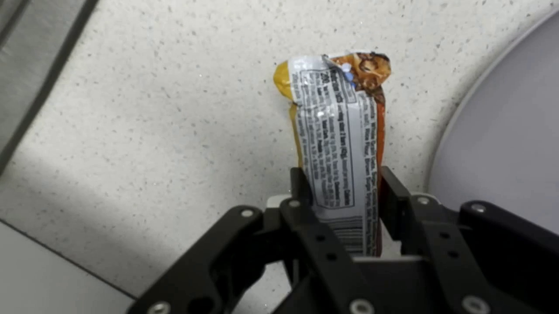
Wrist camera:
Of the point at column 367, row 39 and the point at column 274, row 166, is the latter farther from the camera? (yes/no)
yes

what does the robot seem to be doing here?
it seems to be picking up or putting down a wrapped snack on a speckled counter.

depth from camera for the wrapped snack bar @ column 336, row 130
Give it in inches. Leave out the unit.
5.5

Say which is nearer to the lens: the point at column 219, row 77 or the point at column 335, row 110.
point at column 335, row 110

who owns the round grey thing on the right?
can't tell from the photo

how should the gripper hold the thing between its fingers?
gently, so it doesn't get crushed

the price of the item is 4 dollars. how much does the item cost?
it costs 4 dollars.

